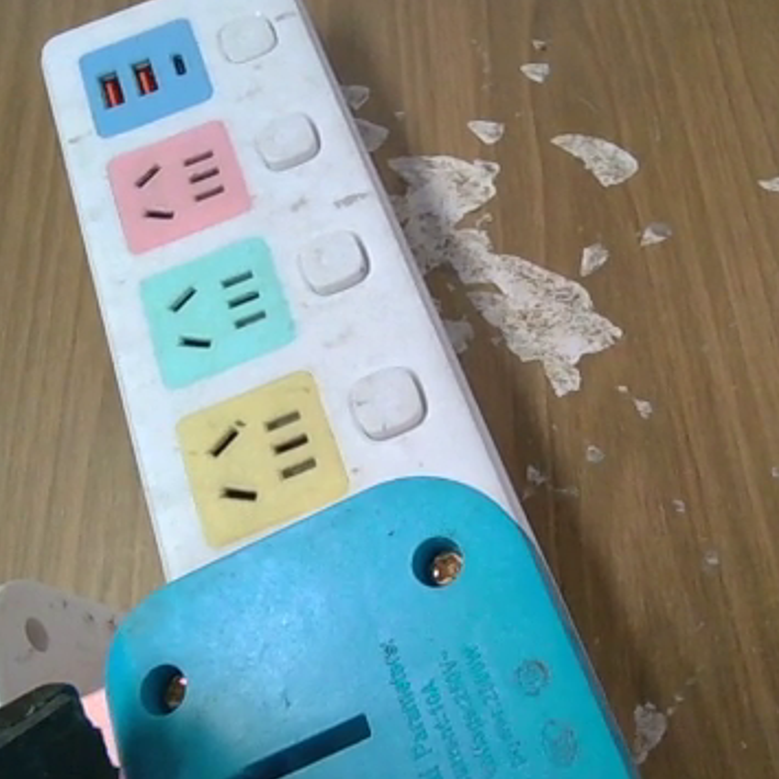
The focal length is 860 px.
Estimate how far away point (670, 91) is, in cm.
26.2
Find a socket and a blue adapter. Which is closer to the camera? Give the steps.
Socket: pixel (216, 310), depth ≈ 21.0 cm
Blue adapter: pixel (376, 762), depth ≈ 9.3 cm
Compare the depths: 9.3 < 21.0
Closer: blue adapter
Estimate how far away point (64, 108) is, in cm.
24.0
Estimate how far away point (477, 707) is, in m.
0.09
